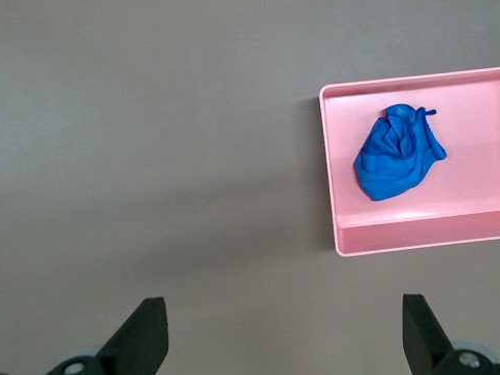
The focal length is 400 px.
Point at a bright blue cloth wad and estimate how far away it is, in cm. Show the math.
Location: (399, 151)
Opposite edges: (360, 186), (427, 122)
Apparent size = sqrt((427 - 360)^2 + (186 - 122)^2) = 93 px
Actual size: about 14.1 cm
Depth = focal length * actual size / apparent size = 400 * 14.1 / 93 = 60.6 cm
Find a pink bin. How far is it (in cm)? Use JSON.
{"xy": [493, 189], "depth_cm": 65.0}
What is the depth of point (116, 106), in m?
0.632
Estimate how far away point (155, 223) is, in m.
0.654
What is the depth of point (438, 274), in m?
0.667
